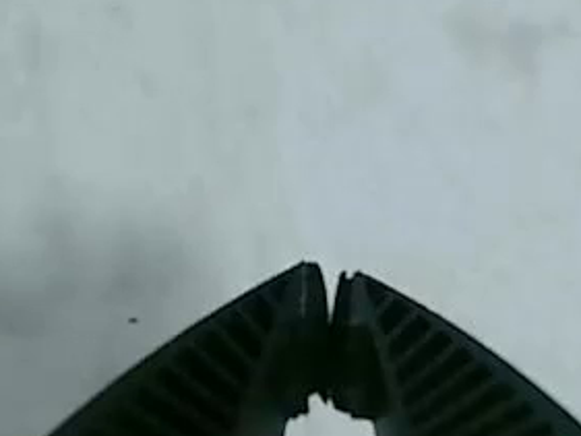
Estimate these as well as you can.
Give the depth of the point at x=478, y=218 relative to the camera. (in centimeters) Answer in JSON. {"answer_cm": 14.5}
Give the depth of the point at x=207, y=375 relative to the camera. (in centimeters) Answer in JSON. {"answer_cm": 10.6}
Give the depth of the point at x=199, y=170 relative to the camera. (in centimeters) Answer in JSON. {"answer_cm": 13.5}
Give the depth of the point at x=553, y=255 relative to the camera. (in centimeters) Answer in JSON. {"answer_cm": 14.7}
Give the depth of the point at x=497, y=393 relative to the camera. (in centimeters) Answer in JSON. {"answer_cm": 10.0}
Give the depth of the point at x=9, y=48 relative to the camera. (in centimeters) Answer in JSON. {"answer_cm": 13.0}
